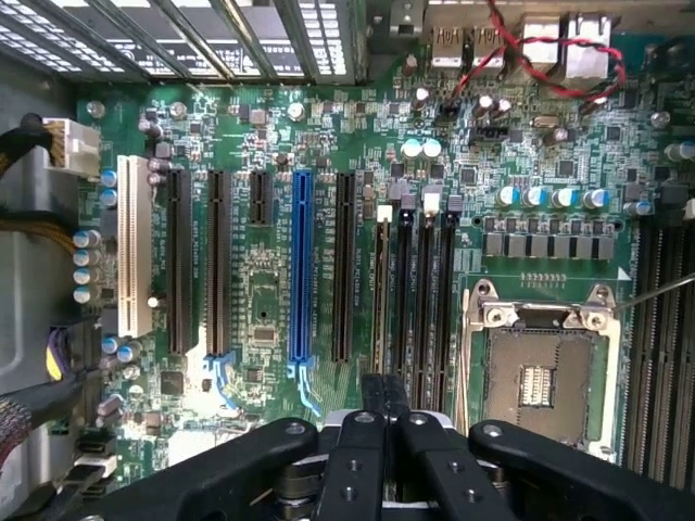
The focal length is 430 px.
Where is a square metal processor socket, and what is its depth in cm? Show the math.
Position in the image: (538, 370)
Endpoints: (486, 382), (587, 388)
Span in pixels = √((587 − 486)² + (388 − 382)²) = 101 px
Actual span ≈ 4.9 cm
Depth = focal length × actual span / span in pixels = 430 × 4.9 / 101 = 20.9 cm
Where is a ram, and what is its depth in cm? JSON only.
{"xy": [383, 293], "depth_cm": 20.5}
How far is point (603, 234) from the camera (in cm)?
20.1
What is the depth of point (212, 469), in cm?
8.8
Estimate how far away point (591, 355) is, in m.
0.204
